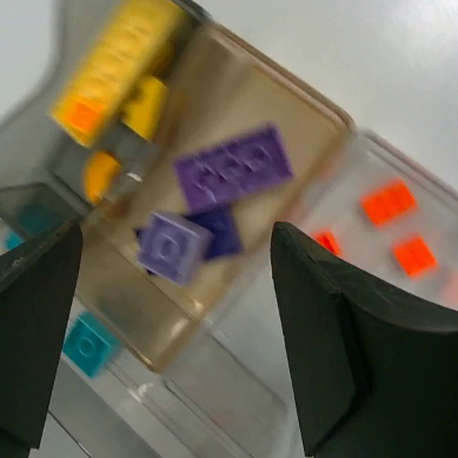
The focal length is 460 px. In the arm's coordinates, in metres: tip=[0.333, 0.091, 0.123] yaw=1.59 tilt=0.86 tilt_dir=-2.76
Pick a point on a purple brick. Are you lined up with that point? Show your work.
Purple brick: at (174, 244)
Spot straight below the gripper: (257, 193)
Gap right in the picture ≈ -0.044 m
Gap up in the picture ≈ -0.028 m
Picture right, in the arm's axes = (cos(yaw), sin(yaw)) = (cos(1.59), sin(1.59)) = (-0.019, 1.000)
Picture up, in the arm's axes = (-sin(yaw), cos(yaw)) = (-1.000, -0.019)
Move = gap right × picture right + gap up × picture up = -0.044 × (-0.019, 1.000) + (-0.028) × (-1.000, -0.019) = (0.029, -0.043) m
New position = tip + move = (0.333, 0.091) + (0.029, -0.043) = (0.362, 0.048) m
Length of the move = √(0.029² + (-0.043)²) = 0.052 m
Lined up (within 0.02 m)? 0.052 ≥ 0.02, so no
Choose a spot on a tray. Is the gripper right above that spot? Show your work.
Tray: at (336, 121)
Spot straight below the gripper: (257, 193)
Gap right in the picture ≈ 0.038 m
Gap up in the picture ≈ 0.038 m
Picture right, in the arm's axes = (cos(yaw), sin(yaw)) = (cos(1.59), sin(1.59)) = (-0.019, 1.000)
Picture up, in the arm's axes = (-sin(yaw), cos(yaw)) = (-1.000, -0.019)
Move = gap right × picture right + gap up × picture up = 0.038 × (-0.019, 1.000) + 0.038 × (-1.000, -0.019) = (-0.039, 0.037) m
New position = tip + move = (0.333, 0.091) + (-0.039, 0.037) = (0.294, 0.128) m
Length of the move = √((-0.039)² + 0.037²) = 0.054 m
Lined up (within 0.02 m)? 0.054 ≥ 0.02, so no
